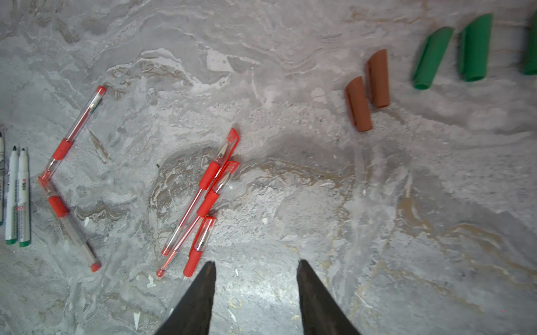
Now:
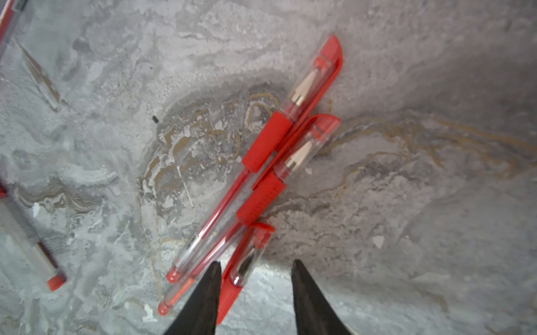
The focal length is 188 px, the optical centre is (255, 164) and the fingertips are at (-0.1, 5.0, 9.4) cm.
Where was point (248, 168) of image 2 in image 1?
[201, 187]
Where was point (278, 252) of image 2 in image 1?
[219, 232]
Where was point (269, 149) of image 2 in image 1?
[210, 178]
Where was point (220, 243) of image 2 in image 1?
[189, 229]
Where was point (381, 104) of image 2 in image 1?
[258, 154]
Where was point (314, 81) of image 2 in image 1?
[228, 145]
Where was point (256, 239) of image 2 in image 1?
[207, 224]
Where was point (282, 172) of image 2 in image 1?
[216, 188]
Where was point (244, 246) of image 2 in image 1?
[201, 229]
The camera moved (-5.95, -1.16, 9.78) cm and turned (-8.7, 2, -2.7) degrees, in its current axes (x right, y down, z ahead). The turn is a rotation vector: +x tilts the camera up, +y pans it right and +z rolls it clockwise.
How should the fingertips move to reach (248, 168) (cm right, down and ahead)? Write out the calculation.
Same point in image 1: (201, 187)
Lens distortion: small
Without the rotation = (201, 187) rotated by (8.7, -2, 2.7) degrees = (194, 156)
Disparity in x = 194 - 248 = -54 px
Pixels from centre = 194 - 255 = -61 px
Depth = (focal length * move right - pixels from centre * move ahead) / disparity = (188 * (-5.95) - (-61) * 9.78) / (-54) = (-1118.6 - (-596.58)) / (-54) = -522.02 / (-54) = 9.7 cm
Right of the camera = (x - centre x) * depth / focal length = (248 - 255) * 9.7 / 188 = -0.4 cm
Down from the camera = (y - centre y) * depth / focal length = (168 - 164) * 9.7 / 188 = 0.2 cm
Offset = (right, down, depth) - fingertips = (-0.4, 0.2, 9.7) - (-0.1, 5.0, 9.4) = (-0.3, -4.8, 0.3) cm
Is that point where the fingertips would close? no
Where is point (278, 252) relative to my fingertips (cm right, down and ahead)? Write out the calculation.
Same point in image 1: (219, 232)
Lens distortion: small
Without the rotation = (219, 232) rotated by (8.7, -2, 2.7) degrees = (211, 200)
Disparity in x = 211 - 278 = -67 px
Pixels from centre = 211 - 255 = -44 px
Depth = (focal length * move right - pixels from centre * move ahead) / disparity = (188 * (-5.95) - (-44) * 9.78) / (-67) = (-1118.6 - (-430.32)) / (-67) = -688.28 / (-67) = 10.3 cm
Right of the camera: about 1.2 cm
Down from the camera: about 4.5 cm
Offset = (right, down, depth) - fingertips = (1.2, 4.5, 10.3) - (-0.1, 5.0, 9.4) = (1.3, -0.5, 0.9) cm
Is that point where the fingertips would close? maybe
